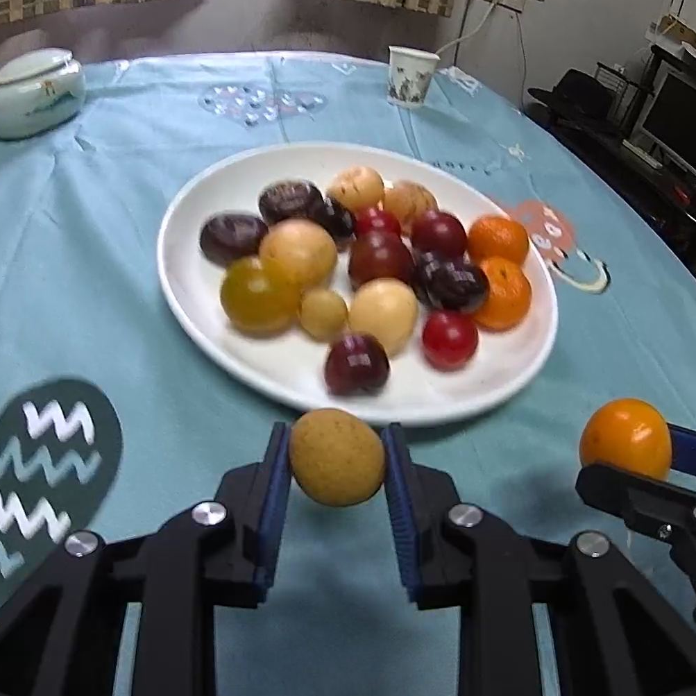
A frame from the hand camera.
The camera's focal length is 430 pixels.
Question: From the orange-yellow fruit at 626,447 to the pale green lidded ceramic jar at 35,91: what is the 3D move in camera-relative left/right, up/down and forward/back? Give it in millimetres. Roughly is fine.
Answer: left 432 millimeters / up 300 millimeters / forward 217 millimeters

Question: To put the orange-yellow fruit at 626,447 where the tan round fruit at 338,467 is, should it go right or left in the photo?
Answer: left

Question: Horizontally in the photo, is the path from the white plate at 189,245 to the orange-yellow fruit at 626,447 to the right or to the left?
Answer: right

